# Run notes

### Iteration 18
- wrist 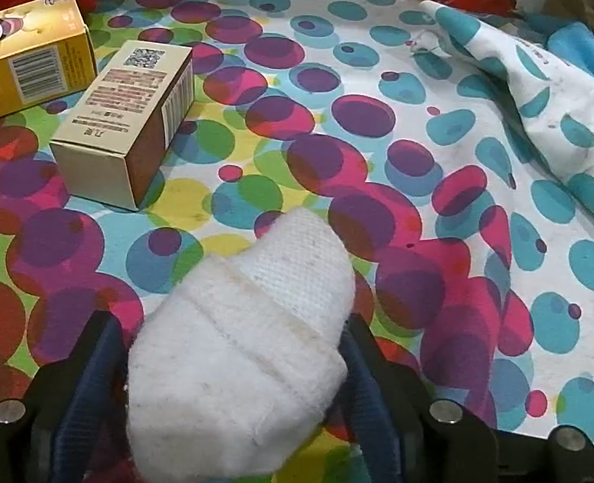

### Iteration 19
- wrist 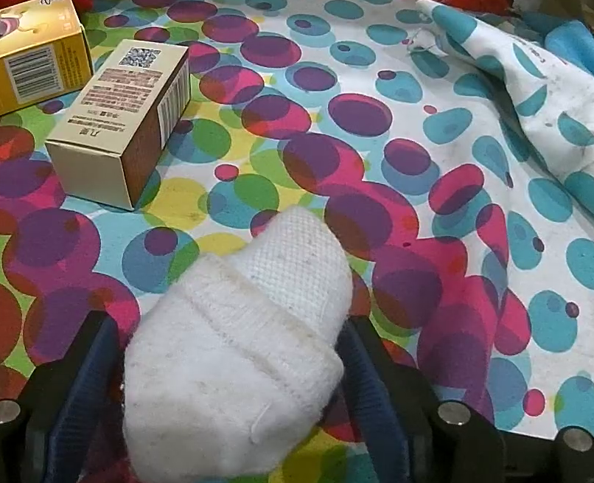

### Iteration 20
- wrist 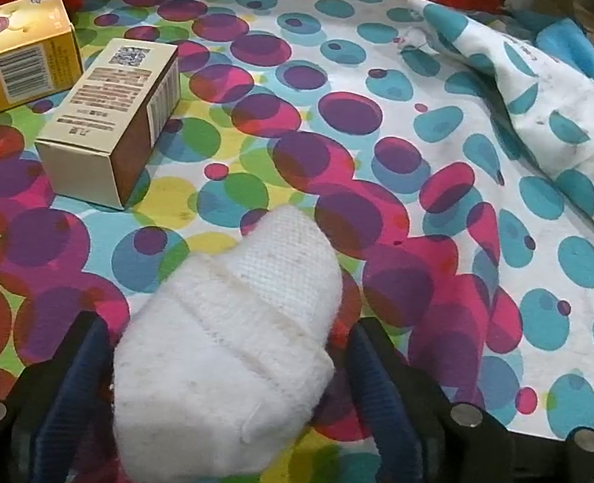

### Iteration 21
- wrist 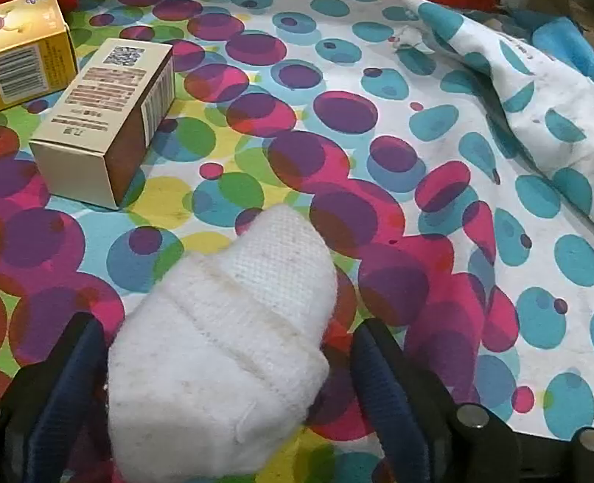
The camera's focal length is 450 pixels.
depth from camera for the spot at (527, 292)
14.9 cm.
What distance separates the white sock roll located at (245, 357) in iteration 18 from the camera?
The camera is 8.8 cm from the white sock roll located at (245, 357) in iteration 18.
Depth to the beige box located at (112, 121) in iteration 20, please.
About 12.7 cm from the camera.
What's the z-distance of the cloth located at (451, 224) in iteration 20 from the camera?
Roughly 14.4 cm from the viewpoint.
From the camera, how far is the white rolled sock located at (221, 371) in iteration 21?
Looks like 8.5 cm.
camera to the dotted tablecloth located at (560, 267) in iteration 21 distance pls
15.7 cm from the camera.
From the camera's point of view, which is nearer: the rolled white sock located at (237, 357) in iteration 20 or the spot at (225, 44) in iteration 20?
Going with the rolled white sock located at (237, 357) in iteration 20.
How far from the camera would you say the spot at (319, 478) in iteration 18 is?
The depth is 10.5 cm.
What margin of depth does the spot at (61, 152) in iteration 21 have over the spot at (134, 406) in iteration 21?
Roughly 4.1 cm.
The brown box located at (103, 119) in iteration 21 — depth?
Maybe 12.6 cm.
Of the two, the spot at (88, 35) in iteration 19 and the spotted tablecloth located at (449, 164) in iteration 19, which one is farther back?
Probably the spot at (88, 35) in iteration 19.
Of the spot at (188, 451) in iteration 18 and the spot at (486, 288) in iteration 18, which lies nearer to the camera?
the spot at (188, 451) in iteration 18
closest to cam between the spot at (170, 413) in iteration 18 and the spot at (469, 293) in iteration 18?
The spot at (170, 413) in iteration 18 is closest.
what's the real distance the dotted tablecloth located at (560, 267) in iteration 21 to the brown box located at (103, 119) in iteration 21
I'd say 17.2 cm.
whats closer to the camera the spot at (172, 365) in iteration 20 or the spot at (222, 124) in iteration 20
The spot at (172, 365) in iteration 20 is the nearer one.
